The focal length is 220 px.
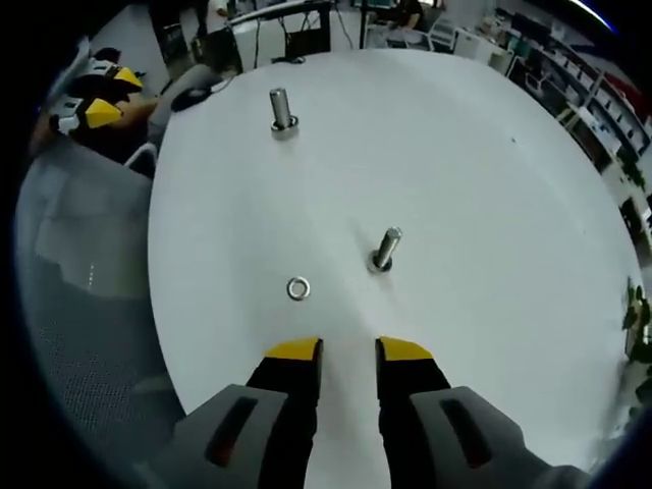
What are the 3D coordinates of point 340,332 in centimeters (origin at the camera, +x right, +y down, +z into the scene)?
(0.0, 6.7, 15.2)

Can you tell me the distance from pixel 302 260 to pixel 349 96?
0.28 meters

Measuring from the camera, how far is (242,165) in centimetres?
22.3

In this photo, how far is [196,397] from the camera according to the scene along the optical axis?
0.396 ft

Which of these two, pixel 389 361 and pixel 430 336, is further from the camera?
pixel 430 336

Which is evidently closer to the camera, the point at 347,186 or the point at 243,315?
the point at 243,315

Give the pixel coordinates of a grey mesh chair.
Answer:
(80, 255)

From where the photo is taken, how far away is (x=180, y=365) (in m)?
0.13

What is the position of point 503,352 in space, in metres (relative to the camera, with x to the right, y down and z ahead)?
(0.150, 0.101, 0.137)

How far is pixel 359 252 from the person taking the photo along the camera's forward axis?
0.18 m

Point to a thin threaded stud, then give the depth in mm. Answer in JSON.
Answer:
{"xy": [384, 249], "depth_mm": 136}

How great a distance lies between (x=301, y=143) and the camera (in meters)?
0.24

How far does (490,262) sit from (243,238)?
0.24 metres

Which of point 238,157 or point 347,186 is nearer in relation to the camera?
point 347,186

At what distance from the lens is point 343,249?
0.591 ft

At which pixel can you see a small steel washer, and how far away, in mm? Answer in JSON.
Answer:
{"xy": [299, 288], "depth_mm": 166}

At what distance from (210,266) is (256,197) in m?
0.08

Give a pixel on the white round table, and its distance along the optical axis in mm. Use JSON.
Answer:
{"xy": [478, 153], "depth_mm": 238}

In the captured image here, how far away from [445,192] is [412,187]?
1.53 inches

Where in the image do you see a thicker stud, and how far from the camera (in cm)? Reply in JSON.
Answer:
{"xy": [280, 110], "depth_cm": 20.8}

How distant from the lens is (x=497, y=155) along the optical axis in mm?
241

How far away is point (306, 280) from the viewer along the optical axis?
0.17 metres
